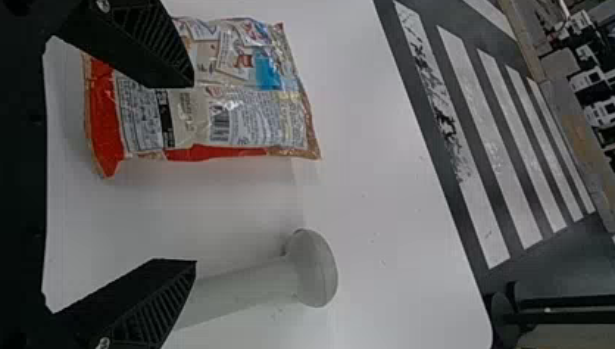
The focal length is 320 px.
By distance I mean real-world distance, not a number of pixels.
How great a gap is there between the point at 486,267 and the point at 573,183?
3.506 m

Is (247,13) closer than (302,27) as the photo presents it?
Yes

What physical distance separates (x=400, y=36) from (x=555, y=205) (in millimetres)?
2712

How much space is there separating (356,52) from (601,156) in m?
7.034

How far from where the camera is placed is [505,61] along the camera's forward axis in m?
4.363

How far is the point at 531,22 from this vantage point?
5.987 m

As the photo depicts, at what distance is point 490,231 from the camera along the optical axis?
2.318m

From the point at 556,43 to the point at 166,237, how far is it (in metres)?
7.578

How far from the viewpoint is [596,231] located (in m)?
4.261

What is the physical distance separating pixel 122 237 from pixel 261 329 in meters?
0.138

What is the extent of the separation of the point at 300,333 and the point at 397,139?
346 mm

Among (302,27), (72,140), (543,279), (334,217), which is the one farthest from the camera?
(543,279)

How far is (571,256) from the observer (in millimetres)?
3242

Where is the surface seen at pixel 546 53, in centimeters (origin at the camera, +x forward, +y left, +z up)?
(529.3, -407.3, 205.8)

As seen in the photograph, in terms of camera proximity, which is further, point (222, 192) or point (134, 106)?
point (222, 192)

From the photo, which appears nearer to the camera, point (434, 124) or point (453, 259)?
point (453, 259)

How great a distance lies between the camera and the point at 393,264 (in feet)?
1.372

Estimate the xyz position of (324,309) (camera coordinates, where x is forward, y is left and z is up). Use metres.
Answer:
(0.329, -0.018, -0.140)

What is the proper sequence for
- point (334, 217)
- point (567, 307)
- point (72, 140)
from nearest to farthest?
point (72, 140)
point (334, 217)
point (567, 307)

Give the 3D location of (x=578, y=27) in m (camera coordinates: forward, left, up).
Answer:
(6.557, -5.733, 3.112)

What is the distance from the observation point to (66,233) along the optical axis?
0.223 m

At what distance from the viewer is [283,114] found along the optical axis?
1.044 feet

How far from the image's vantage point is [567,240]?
3.343 m
